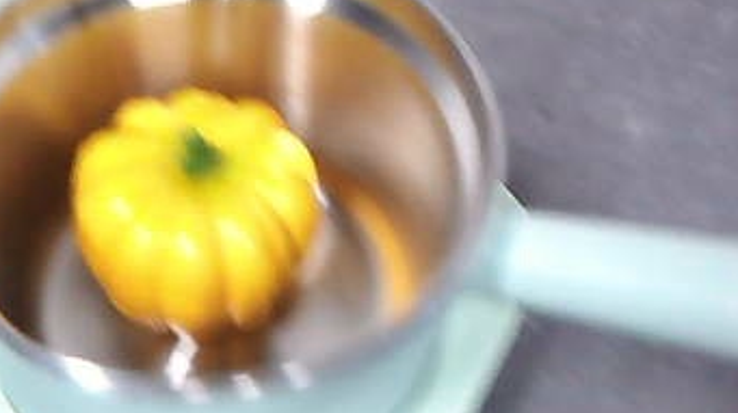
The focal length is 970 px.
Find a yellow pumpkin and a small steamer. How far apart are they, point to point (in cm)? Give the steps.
Yellow pumpkin: pixel (193, 210), depth ≈ 29.0 cm
Small steamer: pixel (198, 407), depth ≈ 23.0 cm
Difference across the image ≈ 5.2 cm
Depth difference = 29.0 - 23.0 = 6.0 cm
Distance = √(difference across the image² + depth difference²) = √(5.2² + 6.0²) = 7.9 cm
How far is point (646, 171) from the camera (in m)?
0.431
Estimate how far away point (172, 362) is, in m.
0.321
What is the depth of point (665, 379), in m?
0.380
